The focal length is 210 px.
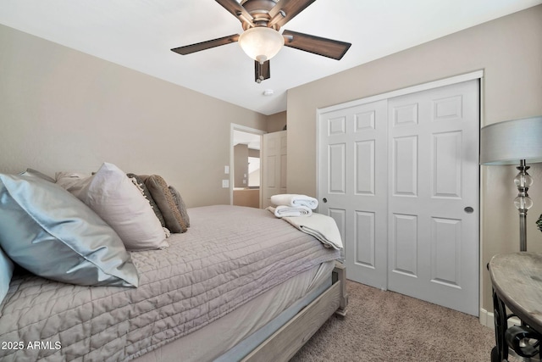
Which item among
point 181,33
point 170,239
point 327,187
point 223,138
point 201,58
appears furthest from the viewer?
point 223,138

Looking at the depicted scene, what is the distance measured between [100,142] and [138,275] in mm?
2061

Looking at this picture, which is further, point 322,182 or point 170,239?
point 322,182

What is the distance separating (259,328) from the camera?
1.07 meters

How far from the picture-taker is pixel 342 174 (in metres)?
2.53

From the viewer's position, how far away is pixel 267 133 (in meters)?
3.98

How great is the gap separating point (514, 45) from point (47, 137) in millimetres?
3895

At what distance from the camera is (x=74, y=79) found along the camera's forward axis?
6.67ft

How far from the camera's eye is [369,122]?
2.32 meters

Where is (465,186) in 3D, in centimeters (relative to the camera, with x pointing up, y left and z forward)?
(-4, -166, 183)

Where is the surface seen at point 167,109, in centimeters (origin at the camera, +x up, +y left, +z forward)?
(90, 131, 269)

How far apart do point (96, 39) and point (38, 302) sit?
7.45 ft

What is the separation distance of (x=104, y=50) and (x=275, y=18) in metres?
1.81

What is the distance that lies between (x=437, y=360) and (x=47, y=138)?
11.3 ft

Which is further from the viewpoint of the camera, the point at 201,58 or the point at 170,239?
the point at 201,58

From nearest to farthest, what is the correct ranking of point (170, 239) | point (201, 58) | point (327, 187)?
point (170, 239), point (201, 58), point (327, 187)

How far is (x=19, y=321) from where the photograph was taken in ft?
1.70

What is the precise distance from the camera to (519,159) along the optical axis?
1.31 metres

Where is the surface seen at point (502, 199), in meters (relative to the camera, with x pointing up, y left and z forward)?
(-0.14, -1.78, 1.64)

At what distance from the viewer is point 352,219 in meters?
2.45

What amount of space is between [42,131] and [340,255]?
9.14 feet

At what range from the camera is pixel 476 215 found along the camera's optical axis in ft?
5.86

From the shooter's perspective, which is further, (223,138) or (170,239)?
(223,138)
